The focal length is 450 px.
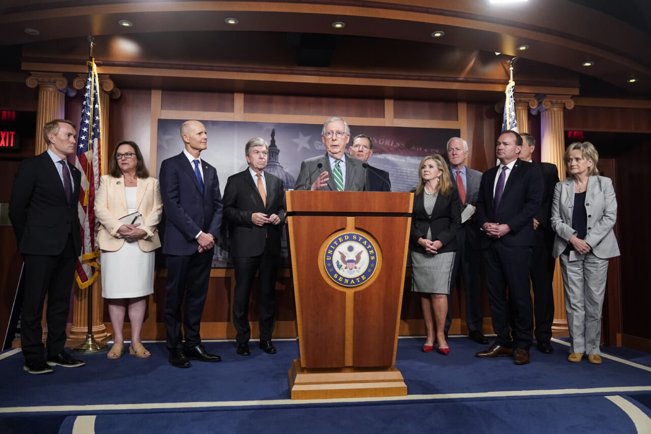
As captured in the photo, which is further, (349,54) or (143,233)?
(349,54)

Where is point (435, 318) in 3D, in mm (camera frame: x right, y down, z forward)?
(895, 826, 3660)

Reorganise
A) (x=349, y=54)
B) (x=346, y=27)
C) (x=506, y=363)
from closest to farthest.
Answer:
(x=506, y=363), (x=346, y=27), (x=349, y=54)

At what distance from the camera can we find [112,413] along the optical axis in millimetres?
2238

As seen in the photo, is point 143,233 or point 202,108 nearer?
point 143,233

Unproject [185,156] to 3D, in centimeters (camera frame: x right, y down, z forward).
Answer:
(-108, -47, 348)

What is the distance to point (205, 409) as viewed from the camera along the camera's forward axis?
89.1 inches

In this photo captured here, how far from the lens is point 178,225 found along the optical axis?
131 inches

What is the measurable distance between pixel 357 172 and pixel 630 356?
2.87 metres

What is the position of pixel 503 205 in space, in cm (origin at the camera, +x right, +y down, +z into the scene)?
(137, -9, 345)

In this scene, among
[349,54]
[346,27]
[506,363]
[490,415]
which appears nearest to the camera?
[490,415]

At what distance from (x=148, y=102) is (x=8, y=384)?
9.59 feet

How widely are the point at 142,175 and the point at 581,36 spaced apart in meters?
4.09

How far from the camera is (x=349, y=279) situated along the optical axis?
242 cm

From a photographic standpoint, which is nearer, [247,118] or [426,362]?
[426,362]

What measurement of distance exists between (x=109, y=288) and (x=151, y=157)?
5.07 ft

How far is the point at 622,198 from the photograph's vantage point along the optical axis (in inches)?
211

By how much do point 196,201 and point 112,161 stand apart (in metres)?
0.87

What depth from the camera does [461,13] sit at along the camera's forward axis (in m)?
3.81

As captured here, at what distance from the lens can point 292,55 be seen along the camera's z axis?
4.51 meters

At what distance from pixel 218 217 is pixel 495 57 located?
10.9 ft

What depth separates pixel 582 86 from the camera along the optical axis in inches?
215

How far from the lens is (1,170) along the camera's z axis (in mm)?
5215
